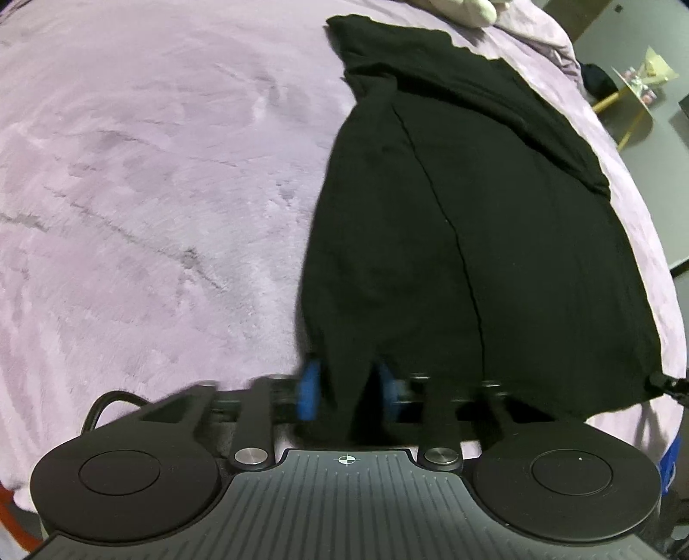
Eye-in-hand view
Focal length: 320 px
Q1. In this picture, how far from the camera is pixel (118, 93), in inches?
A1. 6.6in

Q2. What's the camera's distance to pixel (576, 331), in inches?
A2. 8.3in

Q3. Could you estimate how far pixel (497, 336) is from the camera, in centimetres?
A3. 17.3cm

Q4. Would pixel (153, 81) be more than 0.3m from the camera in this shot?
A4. nope

